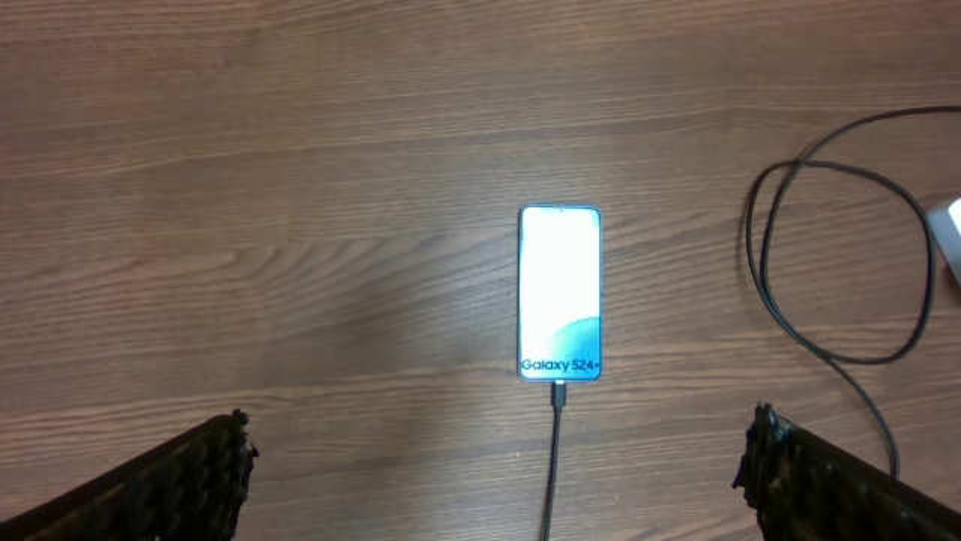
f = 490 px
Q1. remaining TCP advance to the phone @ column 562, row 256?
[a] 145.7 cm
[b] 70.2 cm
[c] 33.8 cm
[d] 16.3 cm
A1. [c]

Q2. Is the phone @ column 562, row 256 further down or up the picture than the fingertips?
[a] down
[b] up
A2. [b]

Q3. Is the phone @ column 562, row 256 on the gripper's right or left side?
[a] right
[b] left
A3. [a]

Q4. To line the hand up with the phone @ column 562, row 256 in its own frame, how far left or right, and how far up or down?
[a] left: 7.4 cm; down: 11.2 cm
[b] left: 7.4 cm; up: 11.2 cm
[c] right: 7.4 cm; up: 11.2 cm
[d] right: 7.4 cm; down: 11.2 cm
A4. [d]

